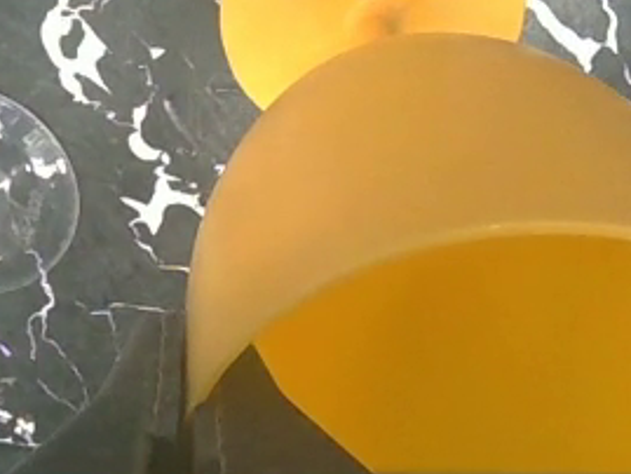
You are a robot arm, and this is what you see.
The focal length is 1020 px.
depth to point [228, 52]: 26.2 cm
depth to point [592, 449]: 15.5 cm
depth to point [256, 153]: 14.6 cm
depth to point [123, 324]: 31.6 cm
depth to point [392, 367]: 16.7 cm
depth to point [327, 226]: 11.4 cm
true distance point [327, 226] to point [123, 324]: 21.3 cm
